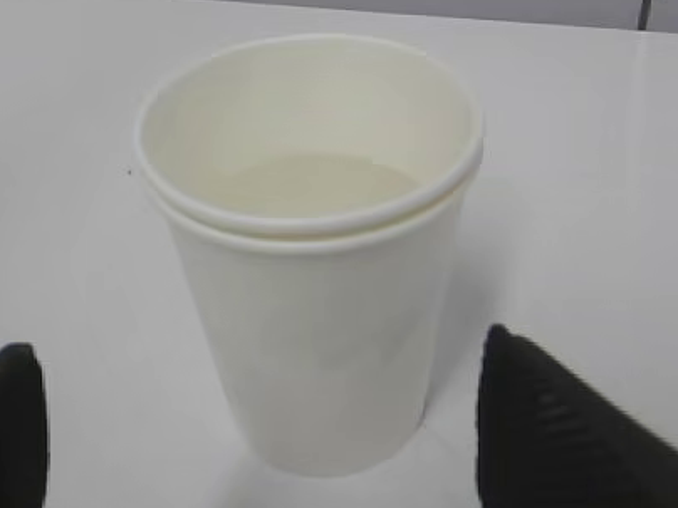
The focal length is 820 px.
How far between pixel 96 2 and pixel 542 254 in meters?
0.306

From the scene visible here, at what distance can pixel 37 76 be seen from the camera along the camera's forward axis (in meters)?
0.384

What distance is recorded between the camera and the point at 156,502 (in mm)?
200

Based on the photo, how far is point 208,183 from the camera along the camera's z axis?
0.636ft

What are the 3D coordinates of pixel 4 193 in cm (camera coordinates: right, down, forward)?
(-12.8, -2.3, 30.7)

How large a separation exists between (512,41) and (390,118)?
0.208 meters

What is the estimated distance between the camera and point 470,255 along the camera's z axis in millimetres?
266

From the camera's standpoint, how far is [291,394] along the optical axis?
0.587ft

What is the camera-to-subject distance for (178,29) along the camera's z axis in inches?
16.31

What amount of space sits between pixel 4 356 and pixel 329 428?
9.2cm

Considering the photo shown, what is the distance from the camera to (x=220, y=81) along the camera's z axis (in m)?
0.193

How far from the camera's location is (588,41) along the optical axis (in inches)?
14.88

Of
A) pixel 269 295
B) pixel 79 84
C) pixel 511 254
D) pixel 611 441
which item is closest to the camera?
pixel 611 441

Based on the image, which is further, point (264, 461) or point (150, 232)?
point (150, 232)

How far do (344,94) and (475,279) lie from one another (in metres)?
0.084

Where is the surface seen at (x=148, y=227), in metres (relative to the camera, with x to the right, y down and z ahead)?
(-0.067, -0.009, 0.286)

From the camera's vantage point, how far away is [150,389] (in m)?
0.228

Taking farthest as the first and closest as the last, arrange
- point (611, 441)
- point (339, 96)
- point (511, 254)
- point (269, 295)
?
point (511, 254) > point (339, 96) > point (269, 295) > point (611, 441)

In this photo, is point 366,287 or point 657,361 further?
point 657,361

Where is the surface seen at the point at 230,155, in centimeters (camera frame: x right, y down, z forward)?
(-2.6, -2.4, 19.9)

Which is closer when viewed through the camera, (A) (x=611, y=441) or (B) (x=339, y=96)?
(A) (x=611, y=441)

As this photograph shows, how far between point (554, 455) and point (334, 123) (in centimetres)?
12.4

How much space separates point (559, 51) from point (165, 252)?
0.205 metres
